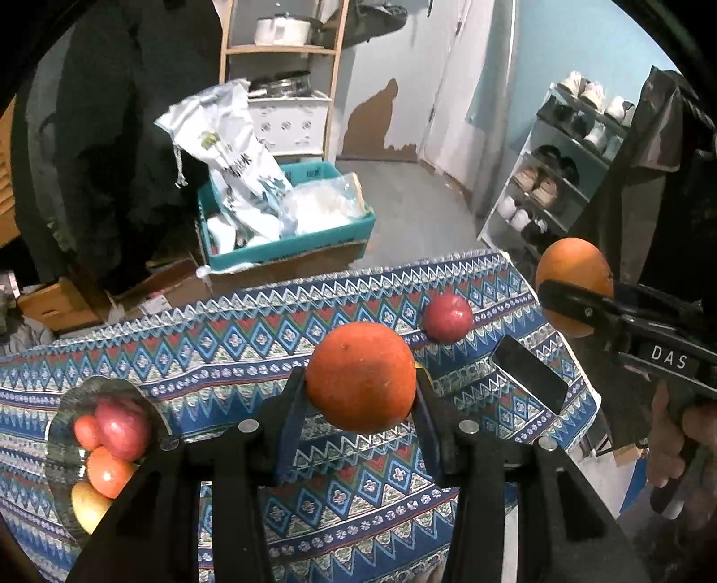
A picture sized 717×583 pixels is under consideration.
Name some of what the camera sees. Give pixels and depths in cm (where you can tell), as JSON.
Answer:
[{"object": "shoe rack", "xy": [565, 180], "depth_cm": 76.2}, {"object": "silver plate", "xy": [63, 426]}, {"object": "red apple", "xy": [123, 428]}, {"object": "patterned tablecloth", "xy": [215, 359], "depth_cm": 29.0}, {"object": "black phone", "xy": [529, 381], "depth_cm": 36.0}, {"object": "teal crate", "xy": [287, 242], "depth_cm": 48.6}]

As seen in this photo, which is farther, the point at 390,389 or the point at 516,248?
the point at 516,248

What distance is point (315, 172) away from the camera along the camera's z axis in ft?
2.218

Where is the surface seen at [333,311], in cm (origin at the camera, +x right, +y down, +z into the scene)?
(-3.2, 1.2, 38.0)

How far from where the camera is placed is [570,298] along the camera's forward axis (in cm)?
12.0

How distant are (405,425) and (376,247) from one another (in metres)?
0.847

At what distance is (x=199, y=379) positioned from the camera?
0.269 metres

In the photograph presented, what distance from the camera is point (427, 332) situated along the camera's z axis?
1.277 feet

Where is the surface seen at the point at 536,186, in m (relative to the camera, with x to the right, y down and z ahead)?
(0.749, -0.483, 0.894)

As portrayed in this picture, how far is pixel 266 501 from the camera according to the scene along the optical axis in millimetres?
208

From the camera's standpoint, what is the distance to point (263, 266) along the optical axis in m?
0.496

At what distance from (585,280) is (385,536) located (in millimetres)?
292

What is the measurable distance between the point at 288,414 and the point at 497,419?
35.0cm

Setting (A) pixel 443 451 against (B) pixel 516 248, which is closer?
(A) pixel 443 451

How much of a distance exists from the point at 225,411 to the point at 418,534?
0.249 m

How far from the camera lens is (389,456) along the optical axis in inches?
11.04

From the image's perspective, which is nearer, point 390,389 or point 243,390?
point 390,389

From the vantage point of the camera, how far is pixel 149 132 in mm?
326
